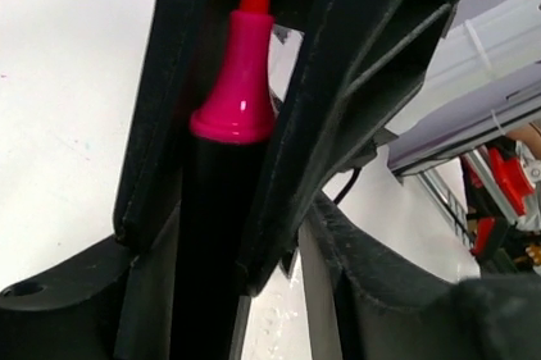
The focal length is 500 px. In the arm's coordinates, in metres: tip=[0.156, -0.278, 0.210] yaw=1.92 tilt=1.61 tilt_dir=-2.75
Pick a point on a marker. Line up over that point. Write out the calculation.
Marker: at (232, 126)
Spot straight below the gripper: (246, 193)
Error right in the picture: about -0.041 m
Error up in the picture: about -0.025 m (measured in the arm's xy plane; from this camera angle, the point appears above the landing spot)
Picture right, in the arm's axes = (cos(yaw), sin(yaw)) = (cos(1.92), sin(1.92)) = (-0.342, 0.940)
Picture up, in the arm's axes = (-sin(yaw), cos(yaw)) = (-0.940, -0.342)
Move = error right * picture right + error up * picture up = -0.041 * (-0.342, 0.940) + (-0.025) * (-0.940, -0.342) = (0.038, -0.030) m
New position = tip + move = (0.156, -0.278) + (0.038, -0.030) = (0.194, -0.308) m
Length of the move = sqrt(0.038^2 + (-0.030)^2) = 0.048 m
Lined up before moving (within 0.02 m)? 0.048 >= 0.02, so no
